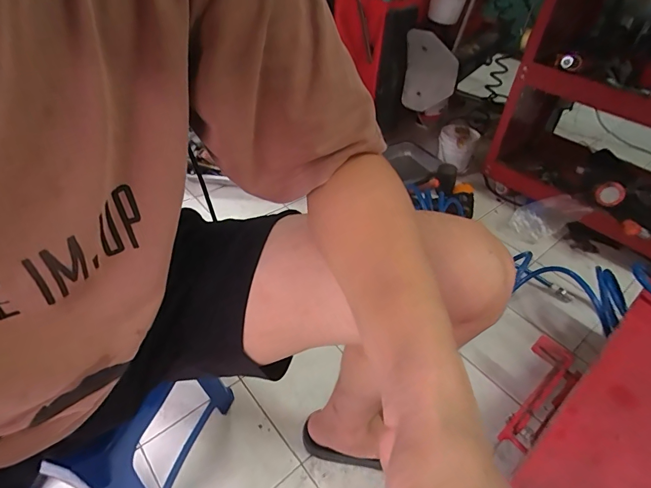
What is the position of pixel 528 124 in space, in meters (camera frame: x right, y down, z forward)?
(0.680, -0.402, 1.324)

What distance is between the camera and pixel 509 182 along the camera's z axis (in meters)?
1.260

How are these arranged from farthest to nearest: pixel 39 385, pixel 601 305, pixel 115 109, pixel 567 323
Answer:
pixel 567 323, pixel 601 305, pixel 39 385, pixel 115 109

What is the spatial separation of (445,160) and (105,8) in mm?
1212

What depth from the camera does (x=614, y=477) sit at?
1.748ft

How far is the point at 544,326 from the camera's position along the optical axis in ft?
3.030

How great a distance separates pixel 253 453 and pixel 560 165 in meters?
1.179

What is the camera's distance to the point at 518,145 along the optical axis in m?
1.333

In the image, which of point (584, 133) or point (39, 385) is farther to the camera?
point (584, 133)

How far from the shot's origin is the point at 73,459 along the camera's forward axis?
1.477 feet

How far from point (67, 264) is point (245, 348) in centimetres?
20.1

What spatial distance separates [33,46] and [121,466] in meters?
0.500

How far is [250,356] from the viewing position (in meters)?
0.419

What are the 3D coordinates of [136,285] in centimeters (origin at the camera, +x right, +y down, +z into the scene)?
(-15.2, 3.3, 31.7)

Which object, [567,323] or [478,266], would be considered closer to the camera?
[478,266]

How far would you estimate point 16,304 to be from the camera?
0.249 meters

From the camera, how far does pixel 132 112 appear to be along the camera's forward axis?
242mm

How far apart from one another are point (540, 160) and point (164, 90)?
127.1 cm

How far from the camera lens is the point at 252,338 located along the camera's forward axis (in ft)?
1.320

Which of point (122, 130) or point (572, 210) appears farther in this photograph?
point (572, 210)

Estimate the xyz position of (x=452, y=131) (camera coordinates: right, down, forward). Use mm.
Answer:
(418, -370, 1296)

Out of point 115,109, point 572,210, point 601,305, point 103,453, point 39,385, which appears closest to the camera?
point 115,109

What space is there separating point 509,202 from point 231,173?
1.125 m
